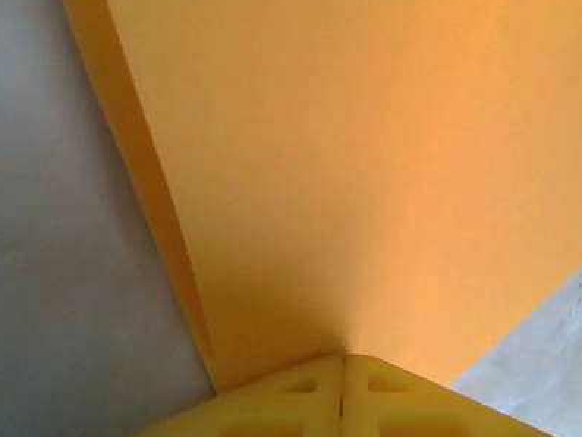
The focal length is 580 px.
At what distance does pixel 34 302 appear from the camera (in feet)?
0.21

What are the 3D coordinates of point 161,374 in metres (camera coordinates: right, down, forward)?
(-0.016, 0.020, 0.077)

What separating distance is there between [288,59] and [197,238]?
2.5cm

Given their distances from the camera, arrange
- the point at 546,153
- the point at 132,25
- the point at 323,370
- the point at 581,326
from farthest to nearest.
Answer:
the point at 581,326 → the point at 546,153 → the point at 323,370 → the point at 132,25

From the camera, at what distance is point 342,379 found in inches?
3.28

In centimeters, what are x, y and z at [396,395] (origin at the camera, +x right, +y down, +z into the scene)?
(1.4, 2.4, 7.8)

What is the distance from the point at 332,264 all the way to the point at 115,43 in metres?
0.04

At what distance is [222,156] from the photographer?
71 millimetres

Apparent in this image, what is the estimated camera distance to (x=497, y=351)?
122 millimetres

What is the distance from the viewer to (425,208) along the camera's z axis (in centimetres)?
9.5

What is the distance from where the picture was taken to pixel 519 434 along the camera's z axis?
0.07m

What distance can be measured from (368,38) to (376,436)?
0.168ft

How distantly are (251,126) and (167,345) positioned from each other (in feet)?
0.10

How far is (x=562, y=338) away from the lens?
0.14 meters

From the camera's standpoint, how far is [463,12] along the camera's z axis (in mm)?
87

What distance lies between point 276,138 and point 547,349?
96 mm

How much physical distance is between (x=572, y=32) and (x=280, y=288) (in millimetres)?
75

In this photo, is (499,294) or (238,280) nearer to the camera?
(238,280)

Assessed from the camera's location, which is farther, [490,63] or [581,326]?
[581,326]

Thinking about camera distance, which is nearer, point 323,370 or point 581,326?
point 323,370

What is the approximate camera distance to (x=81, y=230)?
0.07 m

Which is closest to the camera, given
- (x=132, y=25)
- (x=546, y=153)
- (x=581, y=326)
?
(x=132, y=25)

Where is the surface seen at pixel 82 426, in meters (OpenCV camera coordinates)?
(-0.025, 0.025, 0.073)
